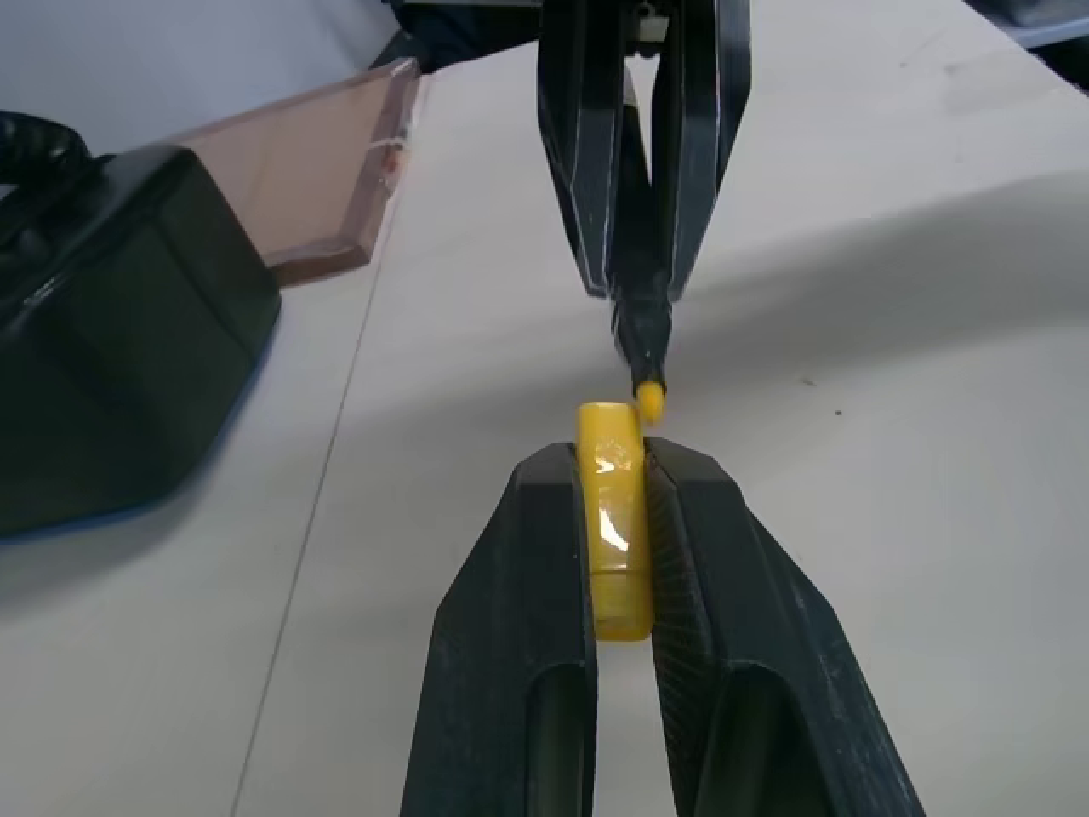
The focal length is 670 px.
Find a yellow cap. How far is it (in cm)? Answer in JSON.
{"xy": [613, 530], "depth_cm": 8.7}
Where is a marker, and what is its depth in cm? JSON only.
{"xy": [647, 365], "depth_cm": 10.5}
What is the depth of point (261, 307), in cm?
37.8
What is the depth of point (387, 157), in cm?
49.7
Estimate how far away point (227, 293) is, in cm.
35.1
